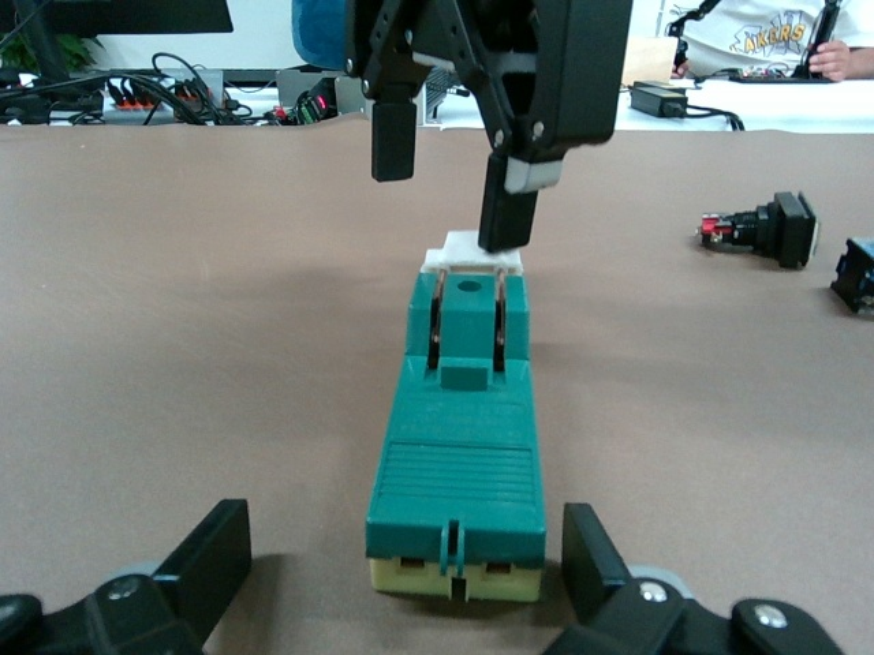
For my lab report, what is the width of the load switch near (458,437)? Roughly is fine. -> 4 centimeters
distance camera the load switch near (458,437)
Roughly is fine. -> 14 centimeters
